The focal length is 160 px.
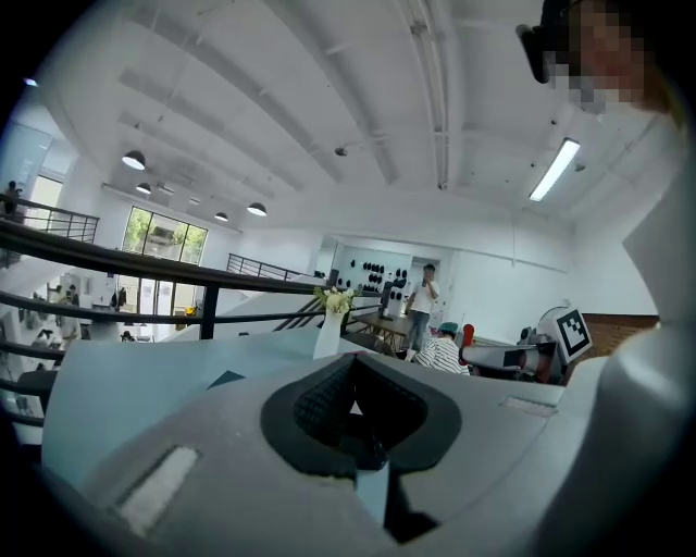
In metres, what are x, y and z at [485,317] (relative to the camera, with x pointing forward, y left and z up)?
(2.379, -2.396, -0.741)

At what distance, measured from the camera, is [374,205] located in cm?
380.9

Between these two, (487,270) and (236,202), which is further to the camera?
(236,202)

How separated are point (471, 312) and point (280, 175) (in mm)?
5674

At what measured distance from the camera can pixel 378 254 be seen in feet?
17.404

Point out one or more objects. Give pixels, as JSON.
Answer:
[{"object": "box", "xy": [226, 380]}]

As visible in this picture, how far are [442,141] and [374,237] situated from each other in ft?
7.531

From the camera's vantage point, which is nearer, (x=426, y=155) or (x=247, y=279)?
(x=247, y=279)

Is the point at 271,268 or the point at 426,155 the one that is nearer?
the point at 426,155

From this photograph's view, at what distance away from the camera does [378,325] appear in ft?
5.559

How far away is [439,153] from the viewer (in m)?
2.131

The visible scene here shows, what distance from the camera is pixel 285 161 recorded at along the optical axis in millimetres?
3629

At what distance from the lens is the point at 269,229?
5327mm

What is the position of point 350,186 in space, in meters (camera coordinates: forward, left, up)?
(4.246, -0.018, 2.476)

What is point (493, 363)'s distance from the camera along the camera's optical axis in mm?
148

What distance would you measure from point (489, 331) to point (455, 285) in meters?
1.047

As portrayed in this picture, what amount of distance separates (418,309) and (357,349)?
2.292 meters

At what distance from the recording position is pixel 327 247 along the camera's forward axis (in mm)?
5578
